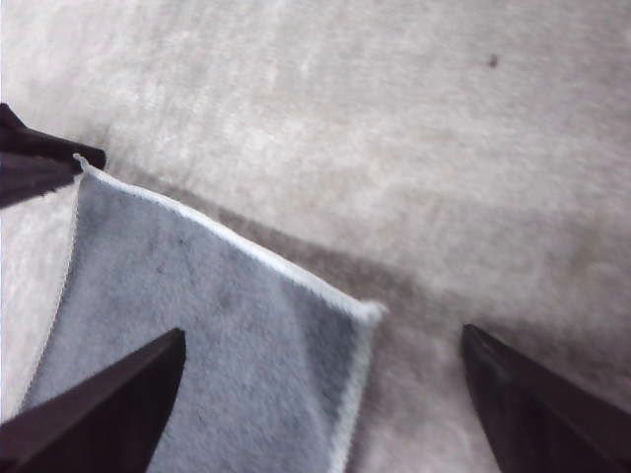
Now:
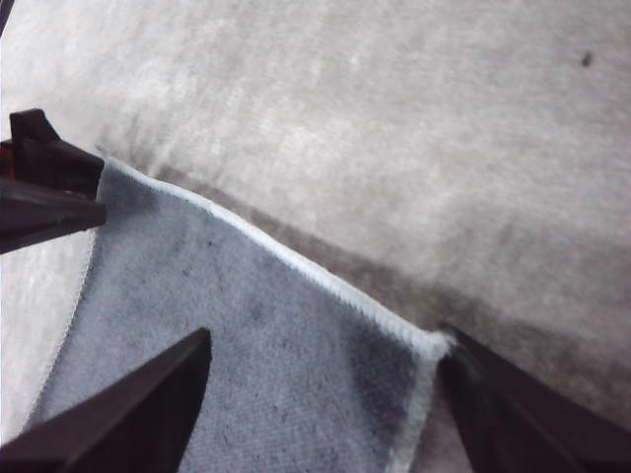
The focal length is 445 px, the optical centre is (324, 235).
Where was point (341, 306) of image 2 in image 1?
[295, 288]
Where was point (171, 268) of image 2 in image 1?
[145, 267]
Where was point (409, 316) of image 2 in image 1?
[353, 292]
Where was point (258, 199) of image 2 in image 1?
[224, 198]
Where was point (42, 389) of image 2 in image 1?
[27, 391]
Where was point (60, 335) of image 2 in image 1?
[43, 338]
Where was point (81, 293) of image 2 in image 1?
[61, 296]
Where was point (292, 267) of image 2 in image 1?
[253, 257]
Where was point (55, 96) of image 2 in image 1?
[30, 108]
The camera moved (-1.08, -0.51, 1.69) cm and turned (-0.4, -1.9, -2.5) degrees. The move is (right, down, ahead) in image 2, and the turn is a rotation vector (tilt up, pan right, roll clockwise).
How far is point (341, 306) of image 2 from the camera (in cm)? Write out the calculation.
In image 1: (295, 288)
Lens distortion: small
With the camera's turn undone = (295, 288) rotated by (0.4, 1.9, 2.5) degrees = (308, 284)
Disparity in x = 308 - 341 = -33 px
Pixels from centre = 308 - 324 = -16 px
Depth = (focal length * move right - pixels from centre * move ahead) / disparity = (445 * (-1.08) - (-16) * 1.69) / (-33) = (-480.6 - (-27.04)) / (-33) = -453.56 / (-33) = 13.7 cm
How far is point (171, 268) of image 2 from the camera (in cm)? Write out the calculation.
In image 1: (145, 267)
Lens distortion: small
With the camera's turn undone = (145, 267) rotated by (0.4, 1.9, 2.5) degrees = (161, 256)
Disparity in y = 256 - 268 = -12 px
Pixels from centre = 256 - 235 = 21 px
Depth = (focal length * move down - pixels from centre * move ahead) / disparity = (445 * (-0.51) - 21 * 1.69) / (-12) = (-226.95 - 35.49) / (-12) = -262.44 / (-12) = 21.9 cm
